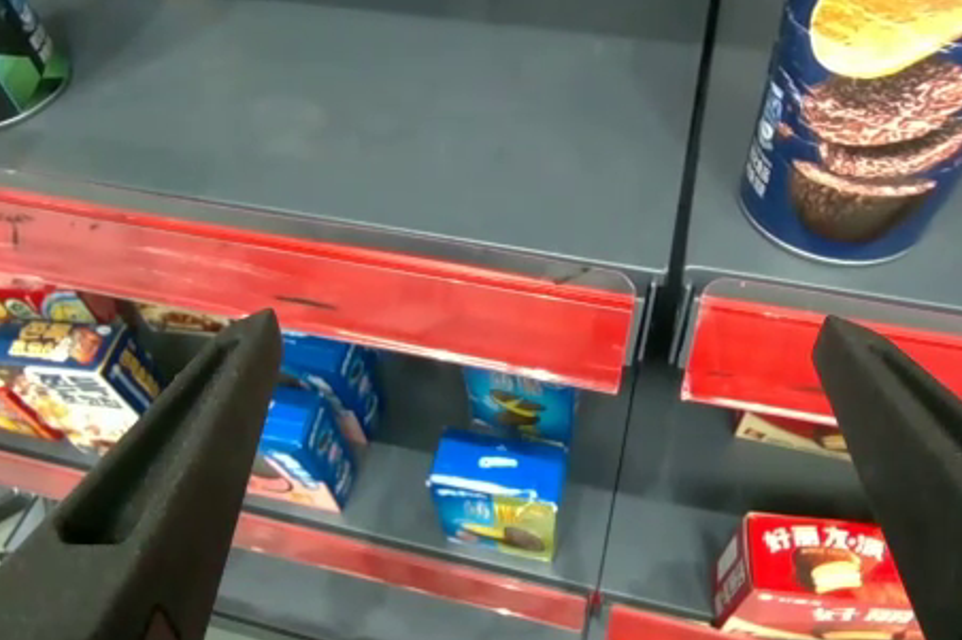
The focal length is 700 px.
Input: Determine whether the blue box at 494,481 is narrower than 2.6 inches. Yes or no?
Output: No.
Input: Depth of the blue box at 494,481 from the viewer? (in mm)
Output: 510 millimetres.
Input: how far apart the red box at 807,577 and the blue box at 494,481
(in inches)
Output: 8.9 inches.
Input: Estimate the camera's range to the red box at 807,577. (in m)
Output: 0.482 metres.
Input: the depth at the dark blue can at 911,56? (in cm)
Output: 19.3 centimetres.
